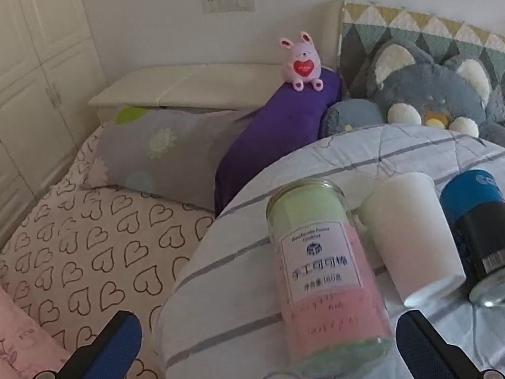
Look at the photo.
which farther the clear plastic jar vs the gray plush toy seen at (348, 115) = the gray plush toy
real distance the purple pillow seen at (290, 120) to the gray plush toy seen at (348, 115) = 17.8 cm
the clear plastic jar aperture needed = 5.9 cm
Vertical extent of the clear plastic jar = 6.1 cm
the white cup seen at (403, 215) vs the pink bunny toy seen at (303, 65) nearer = the white cup
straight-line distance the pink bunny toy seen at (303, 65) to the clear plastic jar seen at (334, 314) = 75.3 cm
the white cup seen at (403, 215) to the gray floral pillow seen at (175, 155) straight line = 81.0 cm
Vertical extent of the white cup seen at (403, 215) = 6.4 cm
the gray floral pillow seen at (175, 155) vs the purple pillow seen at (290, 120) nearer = the purple pillow
